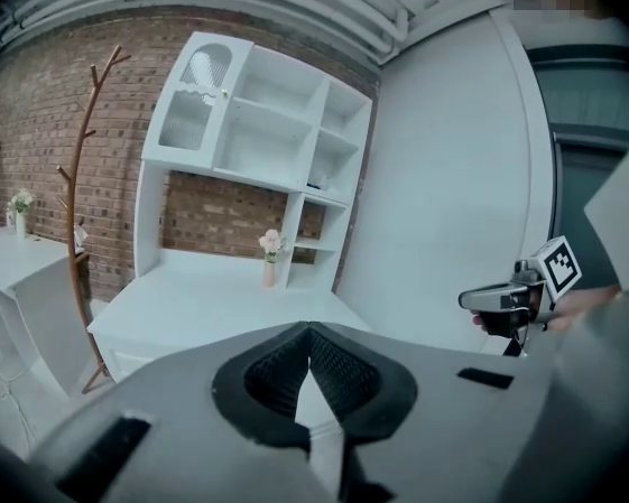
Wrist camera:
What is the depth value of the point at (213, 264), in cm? 86.1 cm.
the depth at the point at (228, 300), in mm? 639 mm.
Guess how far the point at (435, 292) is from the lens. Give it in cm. 74.2 cm.
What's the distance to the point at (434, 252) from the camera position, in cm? 76.7 cm.
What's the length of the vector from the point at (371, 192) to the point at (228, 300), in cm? 114.9 cm.
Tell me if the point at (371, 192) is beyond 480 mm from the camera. Yes.
